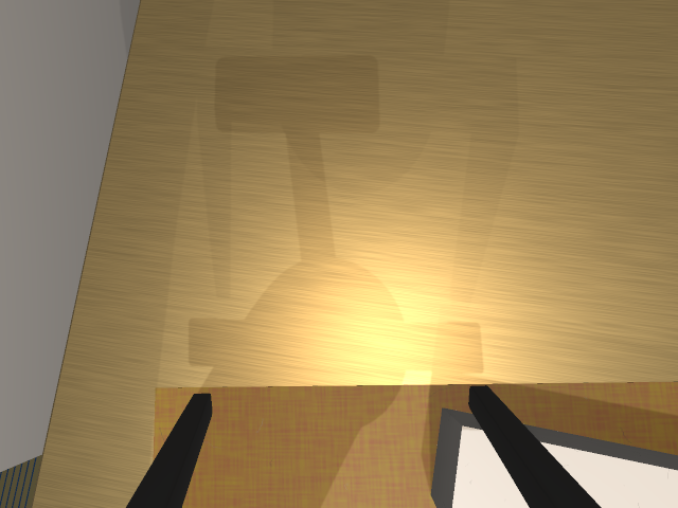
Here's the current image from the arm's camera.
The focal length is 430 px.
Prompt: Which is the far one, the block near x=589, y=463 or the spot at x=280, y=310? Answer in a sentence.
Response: The spot at x=280, y=310 is further away.

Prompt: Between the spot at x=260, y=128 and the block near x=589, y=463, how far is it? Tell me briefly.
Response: About 18.4 cm.

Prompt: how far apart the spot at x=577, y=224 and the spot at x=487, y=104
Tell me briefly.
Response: Best guess: 6.6 cm.

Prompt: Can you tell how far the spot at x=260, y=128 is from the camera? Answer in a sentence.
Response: Its depth is about 20.5 cm.

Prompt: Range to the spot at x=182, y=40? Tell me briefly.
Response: Estimated at 21.4 cm.

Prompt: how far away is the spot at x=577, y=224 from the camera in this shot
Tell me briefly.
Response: Looks like 19.4 cm.

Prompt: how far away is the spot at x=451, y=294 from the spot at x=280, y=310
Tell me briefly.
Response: approx 7.5 cm

